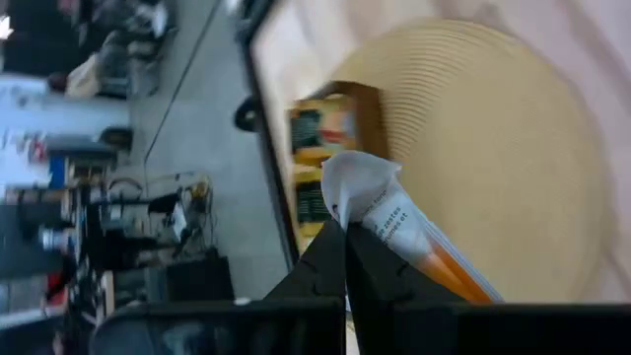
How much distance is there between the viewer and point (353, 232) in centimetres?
9.6

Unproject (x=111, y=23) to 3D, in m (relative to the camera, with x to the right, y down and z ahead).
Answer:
(-2.171, -1.656, 3.321)

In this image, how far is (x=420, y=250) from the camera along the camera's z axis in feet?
0.322

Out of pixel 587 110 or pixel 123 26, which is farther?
pixel 123 26

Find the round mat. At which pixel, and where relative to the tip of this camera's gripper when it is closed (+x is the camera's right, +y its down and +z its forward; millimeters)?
(493, 147), offset (137, -47, 158)

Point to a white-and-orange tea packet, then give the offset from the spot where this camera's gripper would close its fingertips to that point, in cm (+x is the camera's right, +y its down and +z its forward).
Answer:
(399, 233), offset (1.6, -0.3, -0.9)

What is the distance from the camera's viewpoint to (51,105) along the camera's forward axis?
3.912 m

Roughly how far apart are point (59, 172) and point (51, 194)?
1.842 meters

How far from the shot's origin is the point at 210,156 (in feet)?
9.063

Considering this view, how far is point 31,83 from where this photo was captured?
3.778 m

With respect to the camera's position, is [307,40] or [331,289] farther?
[307,40]

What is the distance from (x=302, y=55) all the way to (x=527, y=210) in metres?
0.354

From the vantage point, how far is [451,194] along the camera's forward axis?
297mm

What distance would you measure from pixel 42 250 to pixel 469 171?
9.706 feet

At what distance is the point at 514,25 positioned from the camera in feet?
0.845

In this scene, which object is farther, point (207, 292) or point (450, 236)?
point (207, 292)

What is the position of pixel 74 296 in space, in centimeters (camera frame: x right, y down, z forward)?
(-187.0, 88.7, 242.0)

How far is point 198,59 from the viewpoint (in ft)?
9.508

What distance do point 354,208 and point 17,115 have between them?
5.124m
